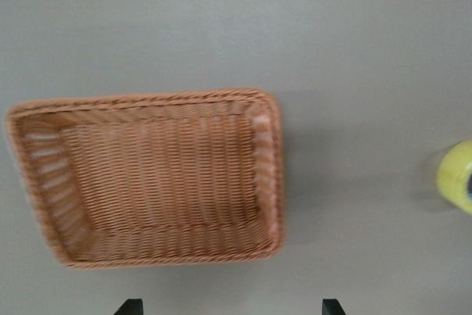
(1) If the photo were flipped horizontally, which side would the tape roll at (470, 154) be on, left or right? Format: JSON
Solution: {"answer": "left"}
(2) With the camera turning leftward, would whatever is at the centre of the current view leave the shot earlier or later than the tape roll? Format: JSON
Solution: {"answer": "later"}
